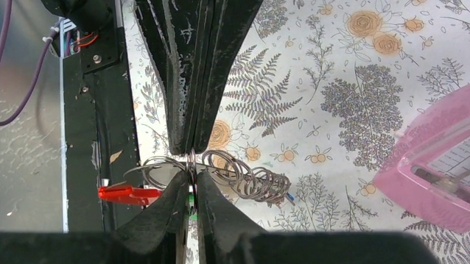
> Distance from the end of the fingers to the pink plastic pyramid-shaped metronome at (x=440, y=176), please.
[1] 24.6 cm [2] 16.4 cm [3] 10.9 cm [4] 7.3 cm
1
